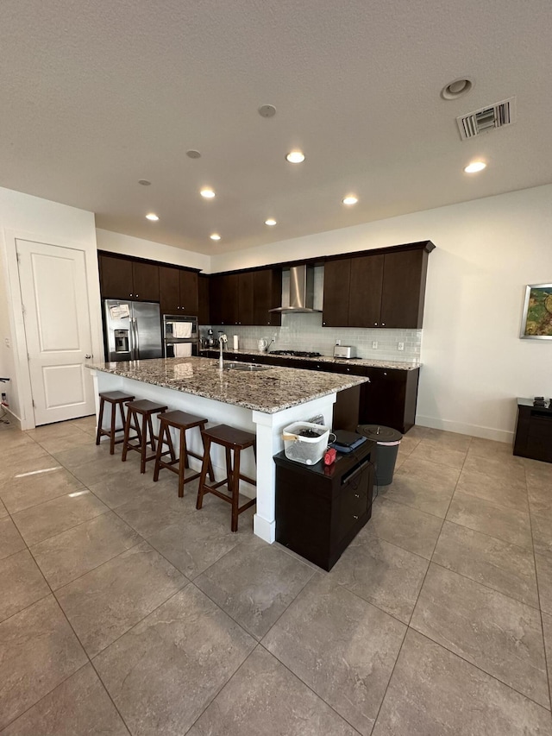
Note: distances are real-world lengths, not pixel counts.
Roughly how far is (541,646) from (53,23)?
3762mm

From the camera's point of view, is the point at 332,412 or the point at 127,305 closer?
the point at 332,412

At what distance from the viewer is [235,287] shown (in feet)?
19.4

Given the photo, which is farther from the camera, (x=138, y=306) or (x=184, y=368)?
(x=138, y=306)

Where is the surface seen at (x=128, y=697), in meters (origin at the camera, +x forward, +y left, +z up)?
(1.08, 0.55, -1.22)

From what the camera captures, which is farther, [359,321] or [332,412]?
[359,321]

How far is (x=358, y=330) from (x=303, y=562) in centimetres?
356

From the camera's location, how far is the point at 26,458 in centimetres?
298

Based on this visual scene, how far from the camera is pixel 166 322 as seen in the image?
5.34 m

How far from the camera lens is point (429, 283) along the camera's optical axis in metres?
3.95

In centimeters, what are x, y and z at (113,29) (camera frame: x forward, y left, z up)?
(152, 84, 175)

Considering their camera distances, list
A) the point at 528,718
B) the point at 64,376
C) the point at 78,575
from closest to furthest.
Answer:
1. the point at 528,718
2. the point at 78,575
3. the point at 64,376

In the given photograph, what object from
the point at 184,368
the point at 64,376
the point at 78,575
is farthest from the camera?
the point at 64,376

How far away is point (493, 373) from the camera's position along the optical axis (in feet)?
11.8

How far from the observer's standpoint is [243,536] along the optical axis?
6.32 feet

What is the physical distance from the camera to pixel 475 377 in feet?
12.2

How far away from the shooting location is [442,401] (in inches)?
157

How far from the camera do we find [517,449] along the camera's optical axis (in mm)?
3162

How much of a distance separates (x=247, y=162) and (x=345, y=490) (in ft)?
9.39

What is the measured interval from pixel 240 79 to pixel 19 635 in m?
3.14

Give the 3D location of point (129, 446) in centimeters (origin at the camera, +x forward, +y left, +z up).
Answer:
(300, 149, -80)

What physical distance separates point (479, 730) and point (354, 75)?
309 cm

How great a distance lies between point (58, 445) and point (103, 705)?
9.53 feet
